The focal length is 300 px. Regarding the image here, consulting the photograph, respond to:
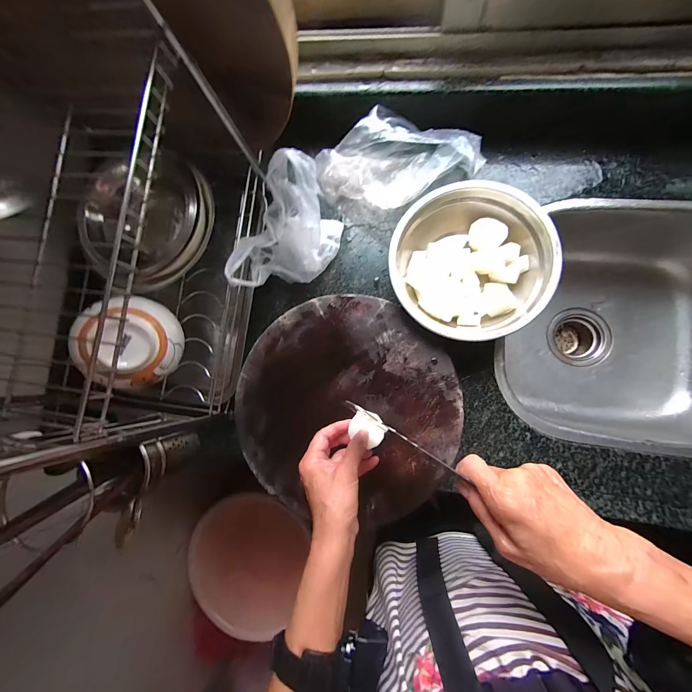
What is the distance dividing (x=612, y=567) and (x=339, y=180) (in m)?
0.521

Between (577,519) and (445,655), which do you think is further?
(445,655)

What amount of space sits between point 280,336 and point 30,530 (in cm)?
30.7

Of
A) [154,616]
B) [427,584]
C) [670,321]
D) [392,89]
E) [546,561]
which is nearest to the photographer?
[546,561]

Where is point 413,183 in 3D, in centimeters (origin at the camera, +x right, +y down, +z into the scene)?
(9.2, -22.3, 41.7)

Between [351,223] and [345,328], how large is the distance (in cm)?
18.6

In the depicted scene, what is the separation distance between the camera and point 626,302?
574mm

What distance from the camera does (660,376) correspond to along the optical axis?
549 millimetres

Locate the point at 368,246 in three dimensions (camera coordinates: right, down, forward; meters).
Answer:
(0.036, -0.160, 0.485)

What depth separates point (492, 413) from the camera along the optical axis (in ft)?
1.423

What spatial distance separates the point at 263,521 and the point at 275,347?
0.751 metres

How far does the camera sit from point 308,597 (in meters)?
0.279

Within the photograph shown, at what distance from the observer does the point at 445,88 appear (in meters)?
0.417

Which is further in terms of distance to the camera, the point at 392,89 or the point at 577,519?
the point at 392,89

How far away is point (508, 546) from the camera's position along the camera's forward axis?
9.54 inches

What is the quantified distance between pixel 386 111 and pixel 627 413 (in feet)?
2.129

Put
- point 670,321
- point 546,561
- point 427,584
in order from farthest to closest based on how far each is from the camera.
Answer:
1. point 670,321
2. point 427,584
3. point 546,561

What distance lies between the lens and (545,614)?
0.935ft

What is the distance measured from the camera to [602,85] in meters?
0.387

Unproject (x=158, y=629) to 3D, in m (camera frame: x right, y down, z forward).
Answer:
(-0.480, 0.726, 0.776)

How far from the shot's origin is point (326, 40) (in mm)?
421

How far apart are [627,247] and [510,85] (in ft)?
1.321

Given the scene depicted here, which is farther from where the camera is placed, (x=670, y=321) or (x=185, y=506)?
(x=185, y=506)
